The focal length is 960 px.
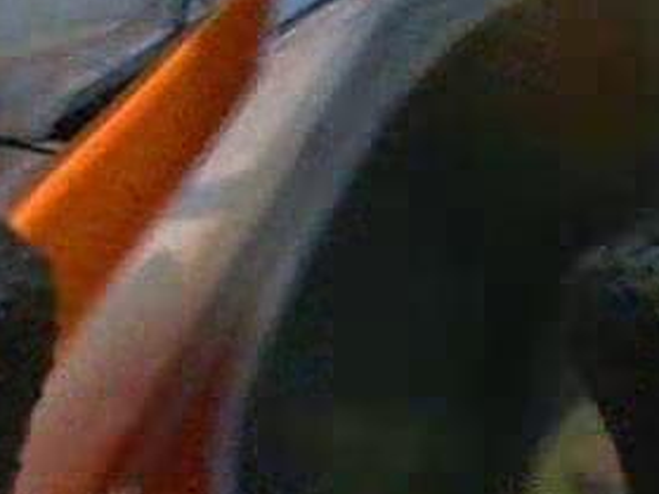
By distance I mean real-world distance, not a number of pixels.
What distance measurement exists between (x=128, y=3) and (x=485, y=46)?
11.60 inches

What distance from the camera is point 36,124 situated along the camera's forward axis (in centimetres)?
73.8

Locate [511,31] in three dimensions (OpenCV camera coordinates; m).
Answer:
(0.085, -0.101, 0.446)

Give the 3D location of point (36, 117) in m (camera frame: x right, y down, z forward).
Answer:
(-0.235, -0.104, 0.737)

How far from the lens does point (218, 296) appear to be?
35.6 cm

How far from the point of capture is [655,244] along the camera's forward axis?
0.316 feet

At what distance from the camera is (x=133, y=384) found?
1.103 ft

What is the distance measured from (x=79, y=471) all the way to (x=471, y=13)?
278 millimetres

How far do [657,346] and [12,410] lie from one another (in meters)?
0.059

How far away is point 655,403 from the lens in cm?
9.1

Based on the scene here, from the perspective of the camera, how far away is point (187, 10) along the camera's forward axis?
2.012 ft

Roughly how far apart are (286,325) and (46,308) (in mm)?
243

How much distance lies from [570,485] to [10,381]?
35.0 cm

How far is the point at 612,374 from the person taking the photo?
9.8cm

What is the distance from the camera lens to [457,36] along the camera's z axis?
0.447 meters

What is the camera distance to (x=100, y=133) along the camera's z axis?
6.82 inches

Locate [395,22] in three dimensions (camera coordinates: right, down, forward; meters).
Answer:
(0.034, -0.118, 0.495)
